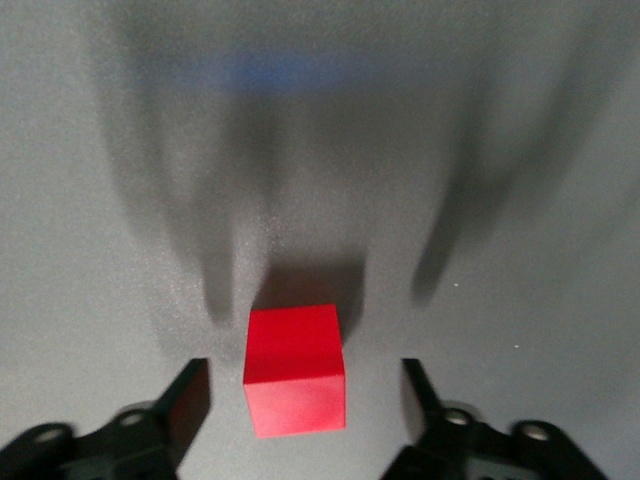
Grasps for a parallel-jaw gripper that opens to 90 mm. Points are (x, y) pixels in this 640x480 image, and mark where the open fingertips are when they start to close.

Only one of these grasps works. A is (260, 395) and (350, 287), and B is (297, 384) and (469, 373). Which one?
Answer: A

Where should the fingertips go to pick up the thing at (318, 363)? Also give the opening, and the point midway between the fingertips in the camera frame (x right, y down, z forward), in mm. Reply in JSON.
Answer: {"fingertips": [[228, 353], [365, 339]], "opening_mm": 56, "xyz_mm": [-10, 43, 158]}

